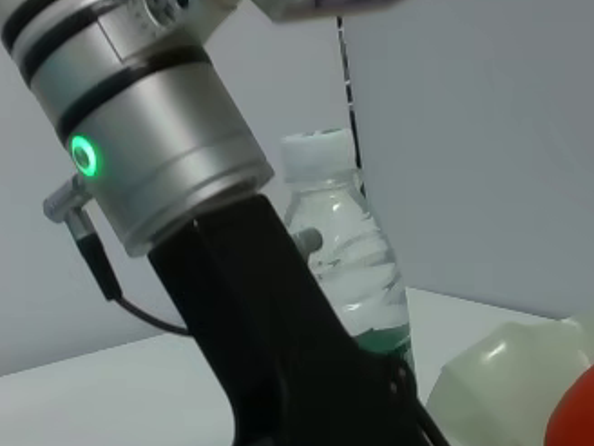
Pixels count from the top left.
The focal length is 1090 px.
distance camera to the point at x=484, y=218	840 mm
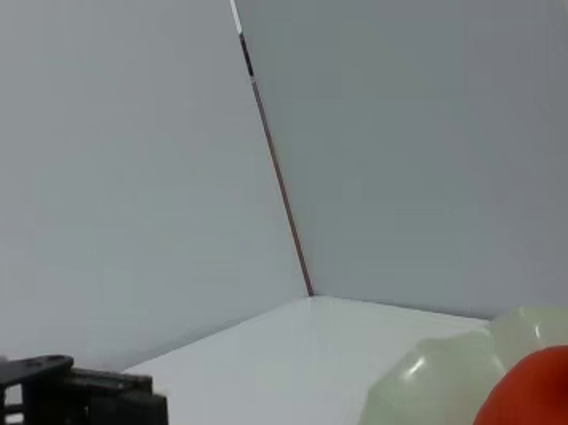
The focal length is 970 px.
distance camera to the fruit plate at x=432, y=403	540 mm
